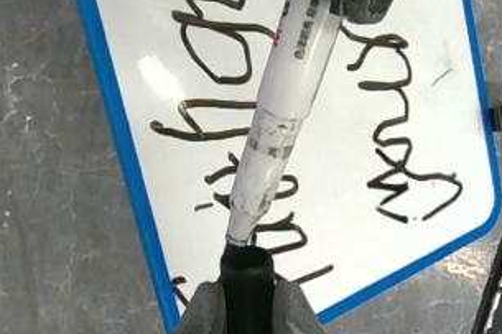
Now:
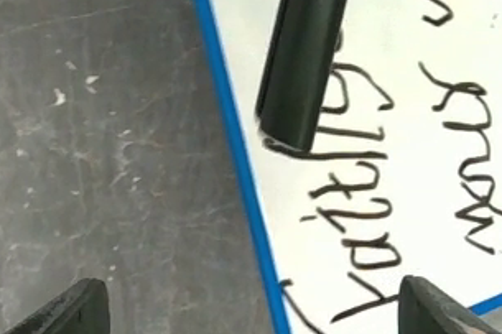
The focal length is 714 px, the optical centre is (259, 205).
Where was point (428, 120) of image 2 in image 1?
[342, 82]
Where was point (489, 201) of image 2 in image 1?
[405, 166]
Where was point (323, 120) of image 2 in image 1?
[221, 93]
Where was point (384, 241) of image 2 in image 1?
[288, 221]
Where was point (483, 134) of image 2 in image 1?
[401, 92]
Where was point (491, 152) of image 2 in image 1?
[409, 111]
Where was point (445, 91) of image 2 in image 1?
[362, 46]
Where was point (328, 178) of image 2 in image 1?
[227, 159]
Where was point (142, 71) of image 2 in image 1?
out of view
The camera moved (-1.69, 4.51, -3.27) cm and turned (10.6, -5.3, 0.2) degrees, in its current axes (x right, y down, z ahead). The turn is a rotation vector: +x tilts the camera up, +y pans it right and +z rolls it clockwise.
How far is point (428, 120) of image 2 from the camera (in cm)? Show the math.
In image 1: (342, 82)
Lens distortion: small
Without the rotation = (342, 82) rotated by (-10.6, 5.3, -0.2) degrees = (408, 214)
Disparity in y = 214 - 120 = 94 px
Pixels from centre = 214 - 205 = 9 px
Depth = (focal length * move down - pixels from centre * move ahead) / disparity = (714 * 4.51 - 9 * (-3.27)) / 94 = (3220.14 - (-29.43)) / 94 = 3249.57 / 94 = 34.6 cm
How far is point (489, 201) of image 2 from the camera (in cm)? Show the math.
In image 1: (405, 166)
Lens distortion: small
Without the rotation = (405, 166) rotated by (-10.6, 5.3, -0.2) degrees = (477, 299)
Disparity in y = 299 - 201 = 98 px
Pixels from centre = 299 - 205 = 94 px
Depth = (focal length * move down - pixels from centre * move ahead) / disparity = (714 * 4.51 - 94 * (-3.27)) / 98 = (3220.14 - (-307.38)) / 98 = 3527.52 / 98 = 36.0 cm
